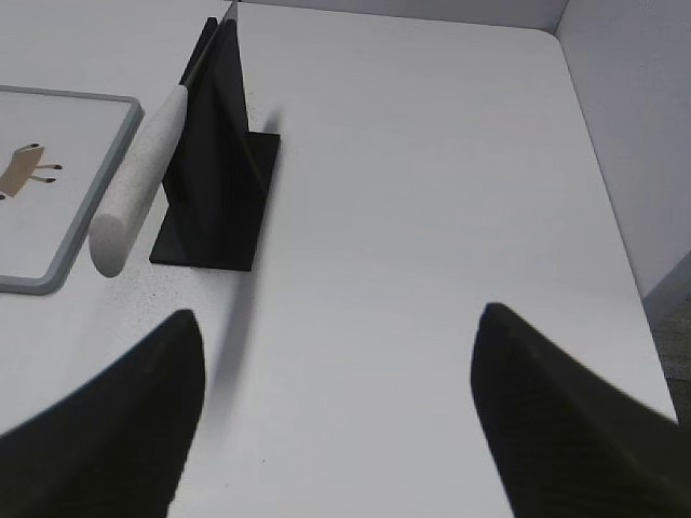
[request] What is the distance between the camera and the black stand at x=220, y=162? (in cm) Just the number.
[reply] 40.3
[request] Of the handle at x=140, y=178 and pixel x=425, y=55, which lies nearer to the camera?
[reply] handle at x=140, y=178
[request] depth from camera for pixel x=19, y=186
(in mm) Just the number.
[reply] 445
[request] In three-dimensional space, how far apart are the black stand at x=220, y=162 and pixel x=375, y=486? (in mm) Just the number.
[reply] 250
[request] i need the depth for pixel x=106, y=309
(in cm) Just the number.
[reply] 38.7
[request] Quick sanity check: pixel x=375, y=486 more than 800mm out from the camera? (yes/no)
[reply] No.
